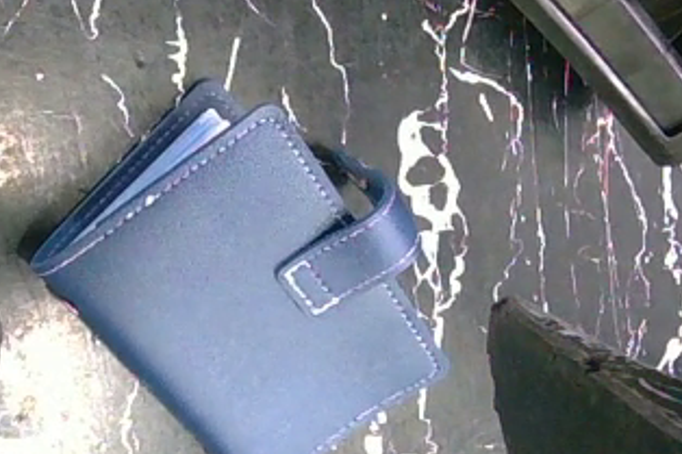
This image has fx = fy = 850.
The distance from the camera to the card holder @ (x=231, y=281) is 236 millimetres.
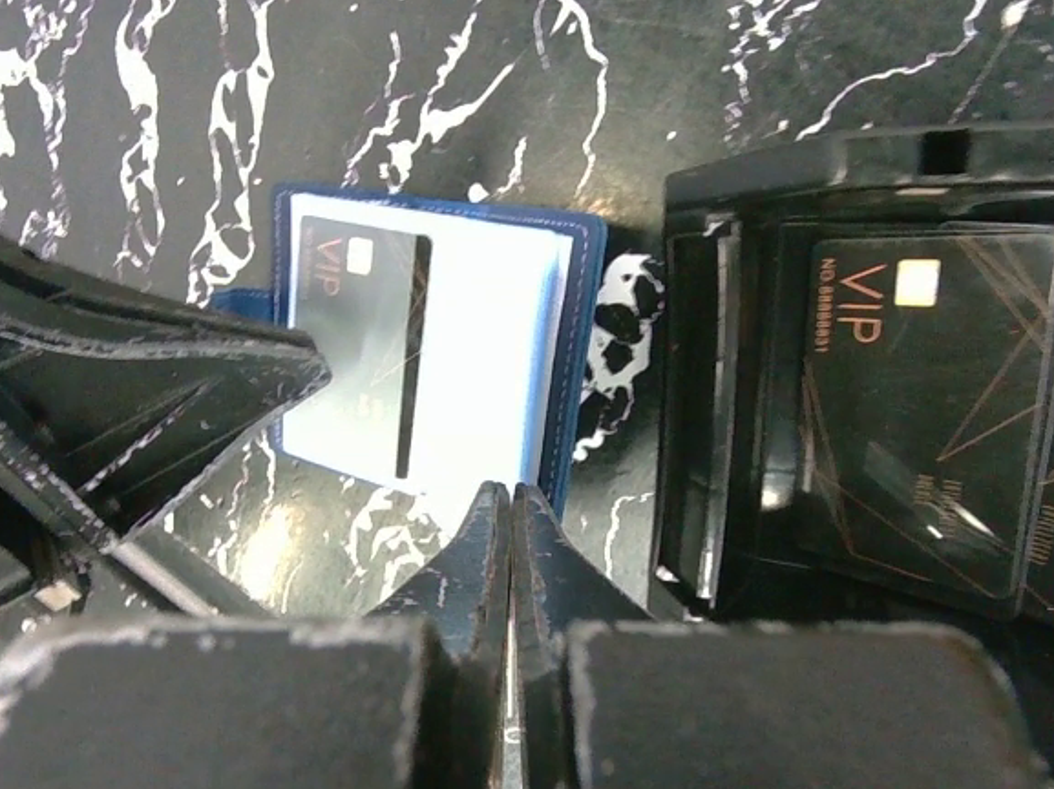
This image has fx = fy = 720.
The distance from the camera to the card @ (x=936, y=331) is 171 millimetres.
